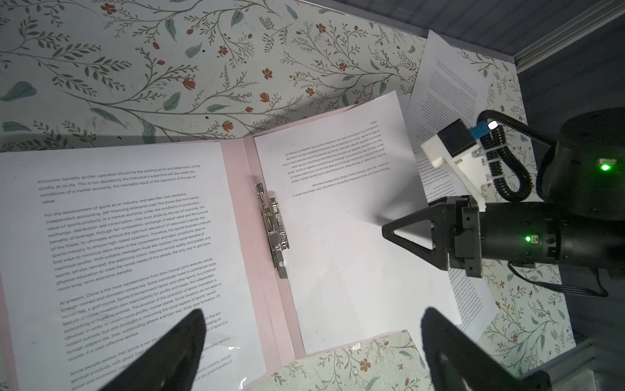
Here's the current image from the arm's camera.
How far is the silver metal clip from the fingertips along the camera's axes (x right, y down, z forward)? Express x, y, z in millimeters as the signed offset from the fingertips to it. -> (-54, -9, 220)
